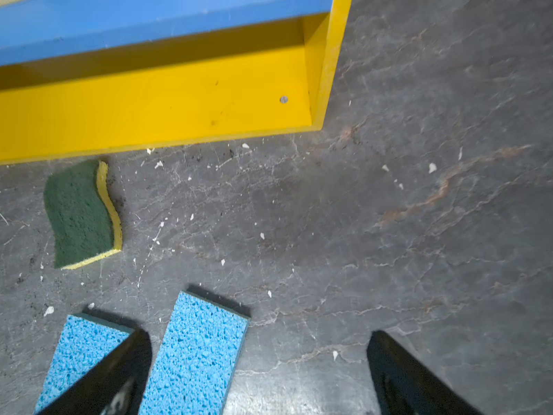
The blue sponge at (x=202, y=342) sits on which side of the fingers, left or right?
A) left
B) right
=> A
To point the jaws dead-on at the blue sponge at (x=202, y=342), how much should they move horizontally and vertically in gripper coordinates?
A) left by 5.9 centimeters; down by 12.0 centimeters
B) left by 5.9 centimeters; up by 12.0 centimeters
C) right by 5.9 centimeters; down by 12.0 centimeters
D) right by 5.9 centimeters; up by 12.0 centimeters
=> A
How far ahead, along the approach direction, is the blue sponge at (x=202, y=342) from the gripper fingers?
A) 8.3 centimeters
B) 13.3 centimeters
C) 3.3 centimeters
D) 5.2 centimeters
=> A
